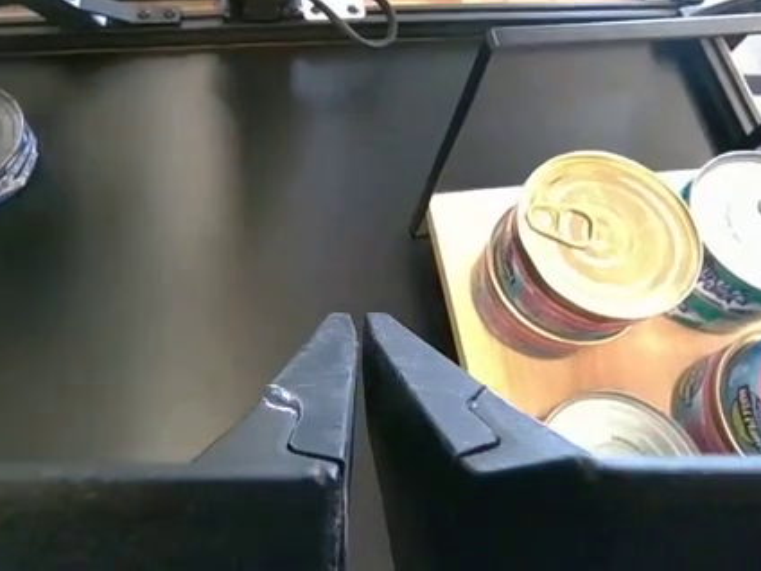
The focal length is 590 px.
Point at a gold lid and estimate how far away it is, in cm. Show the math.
Location: (609, 236)
Edges: (522, 192), (696, 279)
Span in pixels = √((696 - 522)² + (279 - 192)²) = 195 px
Physical span ≈ 8.6 cm
Depth = focal length × physical span / span in pixels = 590 × 8.6 / 195 = 26.0 cm
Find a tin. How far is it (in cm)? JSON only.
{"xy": [605, 419], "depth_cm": 27.2}
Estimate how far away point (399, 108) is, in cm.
46.6
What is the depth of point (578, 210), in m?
0.278
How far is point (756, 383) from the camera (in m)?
0.257
